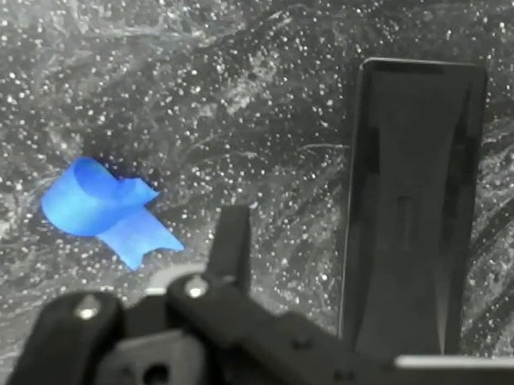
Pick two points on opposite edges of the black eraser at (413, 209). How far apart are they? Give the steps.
Real size ≈ 5.3 cm
Endpoints: (348, 205), (473, 213)
Size in the image = √((473 - 348)² + (213 - 205)²) = 125 px
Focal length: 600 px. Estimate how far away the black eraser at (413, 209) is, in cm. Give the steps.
Distance from the camera = focal length × real size / size in the image = 600 × 5.3 / 125 = 25.4 cm
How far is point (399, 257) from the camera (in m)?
0.257
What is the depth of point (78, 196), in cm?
23.2
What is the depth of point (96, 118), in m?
0.254
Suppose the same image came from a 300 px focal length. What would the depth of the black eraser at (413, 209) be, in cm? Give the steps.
Distance from the camera = focal length × real size / size in the image = 300 × 5.3 / 125 = 12.7 cm
